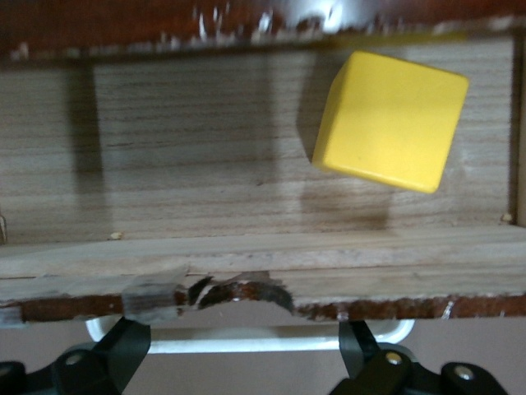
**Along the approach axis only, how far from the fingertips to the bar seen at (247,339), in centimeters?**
1.7 cm

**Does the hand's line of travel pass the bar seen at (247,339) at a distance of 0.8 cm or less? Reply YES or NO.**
NO

